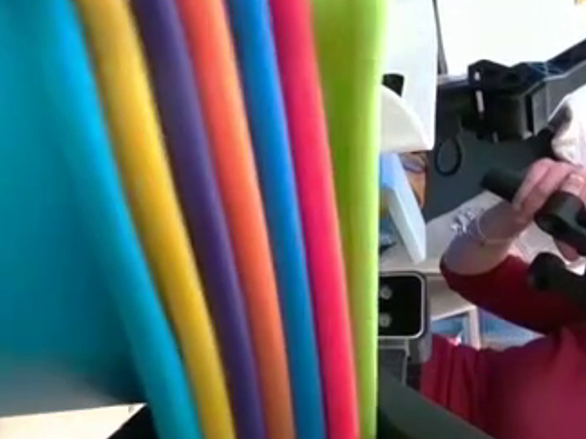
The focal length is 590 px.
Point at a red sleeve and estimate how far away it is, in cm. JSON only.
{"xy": [498, 289], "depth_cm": 69.7}
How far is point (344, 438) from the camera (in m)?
0.068
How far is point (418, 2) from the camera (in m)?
0.256
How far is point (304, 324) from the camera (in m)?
0.064
